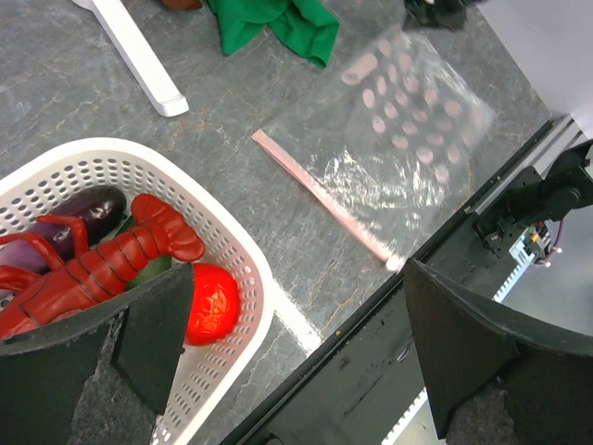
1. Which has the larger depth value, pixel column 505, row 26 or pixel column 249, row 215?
pixel column 505, row 26
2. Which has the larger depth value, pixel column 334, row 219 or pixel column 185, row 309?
pixel column 334, row 219
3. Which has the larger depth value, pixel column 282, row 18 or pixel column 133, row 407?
pixel column 282, row 18
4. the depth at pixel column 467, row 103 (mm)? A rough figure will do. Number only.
632
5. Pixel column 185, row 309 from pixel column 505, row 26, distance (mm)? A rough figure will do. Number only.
841
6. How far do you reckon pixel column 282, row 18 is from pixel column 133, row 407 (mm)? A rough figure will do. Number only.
524
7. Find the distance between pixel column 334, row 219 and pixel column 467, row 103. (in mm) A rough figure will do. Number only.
356
